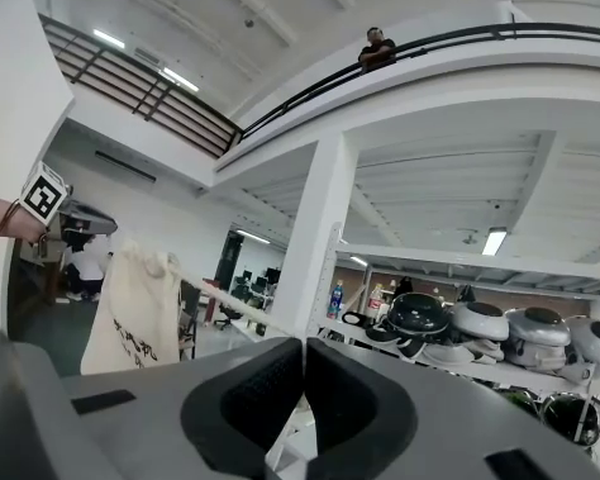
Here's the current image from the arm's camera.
Input: Roughly how much farther back than the surface at [455, 115] is the surface at [357, 222]? In cm, please. Round it. Leave out the unit.
Output: 261
Input: Do you think the surface at [375, 77] or the surface at [477, 158] is closer to the camera?
Output: surface at [375, 77]
Input: What depth would a depth sensor at the camera report for the surface at [317, 247]? In cm, please. Round it. Leave out the unit.
Output: 108
Input: I'm wondering how far the surface at [355, 81] is from the surface at [455, 115]. In cm, please. Round it. Leave out the unit.
Output: 76
Input: I want to know how far the surface at [352, 169] is from the camera. In cm, please. Round it. Leave out the unit.
Output: 131
Input: Tell me the distance from the viewpoint to the surface at [355, 81]. In cm, please. Round it. Leave out the unit.
Output: 117
Input: If you stretched a string from the surface at [477, 158] straight to the surface at [317, 247], how long would it be? In cm, please. Round it. Leave out the unit.
Output: 159
